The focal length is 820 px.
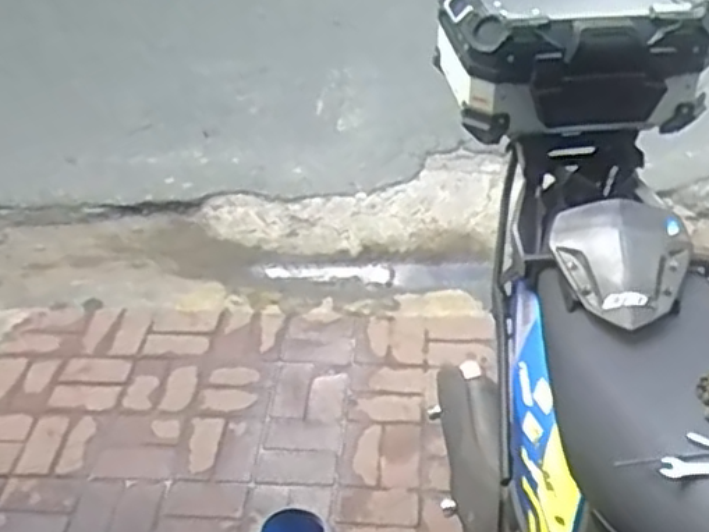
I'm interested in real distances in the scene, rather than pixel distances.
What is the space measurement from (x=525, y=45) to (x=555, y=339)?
1.520 ft

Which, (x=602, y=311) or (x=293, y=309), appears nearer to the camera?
(x=602, y=311)

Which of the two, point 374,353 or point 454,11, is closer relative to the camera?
point 454,11

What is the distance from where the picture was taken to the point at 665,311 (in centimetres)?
115.5

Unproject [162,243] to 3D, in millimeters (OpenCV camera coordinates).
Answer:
(-669, -80, 2892)

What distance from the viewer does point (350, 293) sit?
261.5 centimetres

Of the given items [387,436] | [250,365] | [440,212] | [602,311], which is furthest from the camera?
[440,212]

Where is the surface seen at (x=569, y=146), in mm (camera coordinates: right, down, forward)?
(375, -208, 1431)

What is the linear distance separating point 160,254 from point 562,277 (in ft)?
6.223

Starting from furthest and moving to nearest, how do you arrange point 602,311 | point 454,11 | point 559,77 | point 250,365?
1. point 250,365
2. point 454,11
3. point 559,77
4. point 602,311

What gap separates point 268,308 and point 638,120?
4.868 ft

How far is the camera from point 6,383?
2419mm

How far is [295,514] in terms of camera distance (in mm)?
1427

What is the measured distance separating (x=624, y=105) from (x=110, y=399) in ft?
5.319

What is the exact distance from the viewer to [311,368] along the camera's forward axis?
2319mm

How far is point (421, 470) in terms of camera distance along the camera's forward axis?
2010 millimetres

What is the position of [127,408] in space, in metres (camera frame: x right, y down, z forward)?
(-0.621, 0.391, 2.275)

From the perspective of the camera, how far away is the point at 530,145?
1420 millimetres

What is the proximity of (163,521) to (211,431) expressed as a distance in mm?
281

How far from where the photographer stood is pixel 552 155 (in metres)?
1.435

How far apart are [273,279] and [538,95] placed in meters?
1.554

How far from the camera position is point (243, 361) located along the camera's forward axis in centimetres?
238.6

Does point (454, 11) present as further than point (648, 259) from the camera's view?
Yes
